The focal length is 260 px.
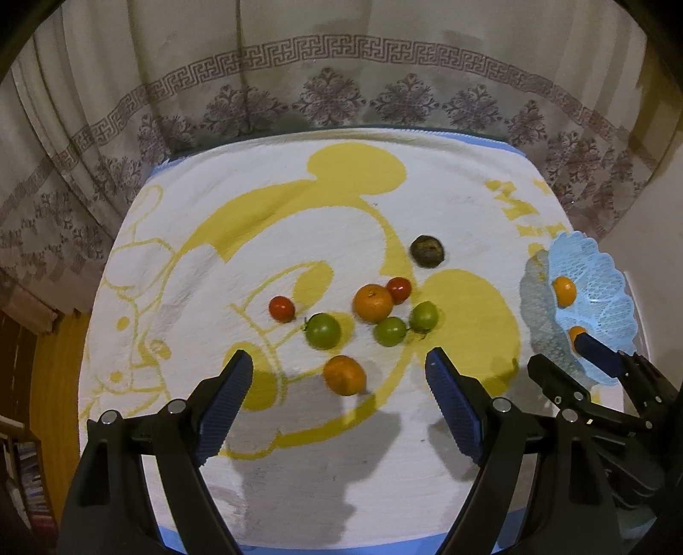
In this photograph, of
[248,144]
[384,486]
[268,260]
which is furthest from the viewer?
[248,144]

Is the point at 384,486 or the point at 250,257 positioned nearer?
the point at 384,486

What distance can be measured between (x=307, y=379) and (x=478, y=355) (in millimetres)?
182

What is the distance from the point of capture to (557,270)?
27.0 cm

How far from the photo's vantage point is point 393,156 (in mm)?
393

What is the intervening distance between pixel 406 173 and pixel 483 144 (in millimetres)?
229

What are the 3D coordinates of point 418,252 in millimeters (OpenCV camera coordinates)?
(91, -33, 288)

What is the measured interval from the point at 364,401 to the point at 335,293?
11.9 cm

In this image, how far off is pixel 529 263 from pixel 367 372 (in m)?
0.265

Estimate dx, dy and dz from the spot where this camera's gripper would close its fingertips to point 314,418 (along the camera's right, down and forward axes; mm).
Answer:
(-23, 96, 94)

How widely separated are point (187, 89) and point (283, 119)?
206 mm

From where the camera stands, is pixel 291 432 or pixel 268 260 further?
pixel 268 260

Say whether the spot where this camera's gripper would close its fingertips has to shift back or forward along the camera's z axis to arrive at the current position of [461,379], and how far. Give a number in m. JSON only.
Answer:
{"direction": "back", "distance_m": 0.043}

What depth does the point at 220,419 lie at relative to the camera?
79mm

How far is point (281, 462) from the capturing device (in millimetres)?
203

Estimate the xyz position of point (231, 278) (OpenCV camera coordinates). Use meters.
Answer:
(-0.126, -0.004, 0.290)

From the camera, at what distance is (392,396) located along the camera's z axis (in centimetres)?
23.4

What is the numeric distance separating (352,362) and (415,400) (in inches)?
3.05

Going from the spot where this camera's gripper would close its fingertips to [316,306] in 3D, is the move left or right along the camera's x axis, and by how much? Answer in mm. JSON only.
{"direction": "left", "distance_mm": 23}

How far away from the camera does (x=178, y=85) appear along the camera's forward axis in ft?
1.015

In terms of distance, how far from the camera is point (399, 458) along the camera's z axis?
204mm

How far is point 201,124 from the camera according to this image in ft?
1.338

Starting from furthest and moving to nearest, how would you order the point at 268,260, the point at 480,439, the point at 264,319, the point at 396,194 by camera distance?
the point at 396,194 → the point at 268,260 → the point at 264,319 → the point at 480,439

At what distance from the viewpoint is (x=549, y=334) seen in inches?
9.50

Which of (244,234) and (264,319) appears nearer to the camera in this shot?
(264,319)

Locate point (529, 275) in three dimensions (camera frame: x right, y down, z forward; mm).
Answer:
(254, -8, 283)

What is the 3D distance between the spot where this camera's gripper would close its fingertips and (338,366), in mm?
96
